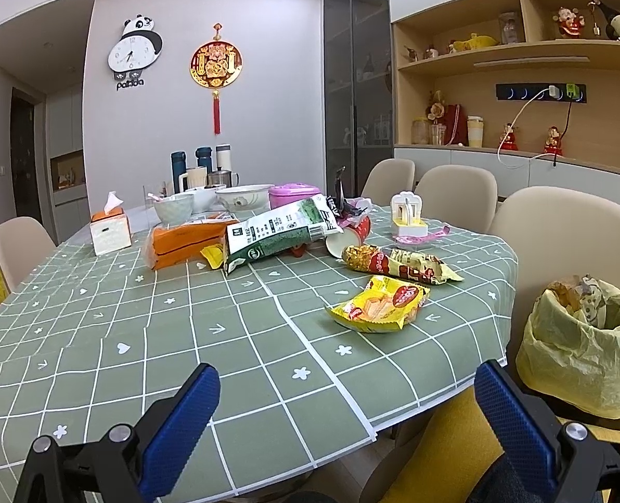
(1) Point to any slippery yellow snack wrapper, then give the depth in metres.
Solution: x=377, y=305, 0.291 m
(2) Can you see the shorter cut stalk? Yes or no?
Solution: No.
